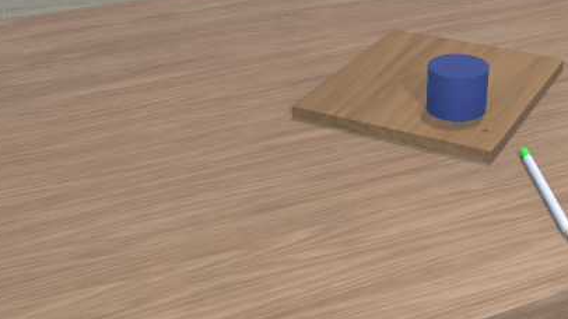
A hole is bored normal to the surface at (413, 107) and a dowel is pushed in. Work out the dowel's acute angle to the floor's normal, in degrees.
0°
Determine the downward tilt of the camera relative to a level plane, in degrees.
29°
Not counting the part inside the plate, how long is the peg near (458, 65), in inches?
1.6 in
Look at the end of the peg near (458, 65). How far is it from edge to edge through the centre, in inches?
2.0 in
